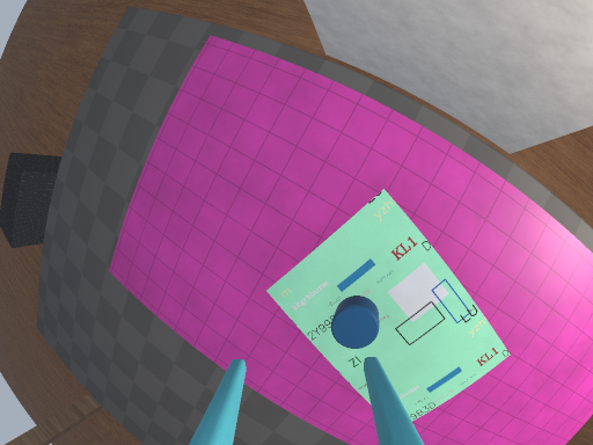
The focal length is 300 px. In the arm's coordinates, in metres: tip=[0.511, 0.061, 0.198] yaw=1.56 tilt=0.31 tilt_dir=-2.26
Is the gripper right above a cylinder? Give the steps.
Cylinder: at (356, 322)
Spot straight below the gripper: (341, 283)
Error right in the picture ≈ 0.015 m
Error up in the picture ≈ -0.023 m
Picture right, in the arm's axes = (cos(yaw), sin(yaw)) = (cos(1.56), sin(1.56)) = (0.011, 1.000)
Picture up, in the arm's axes = (-sin(yaw), cos(yaw)) = (-1.000, 0.011)
Move = error right × picture right + error up × picture up = 0.015 × (0.011, 1.000) + (-0.023) × (-1.000, 0.011) = (0.023, 0.015) m
New position = tip + move = (0.511, 0.061) + (0.023, 0.015) = (0.534, 0.076) m
Length of the move = √(0.023² + 0.015²) = 0.027 m
Lined up (within 0.02 m)? 0.027 ≥ 0.02, so no
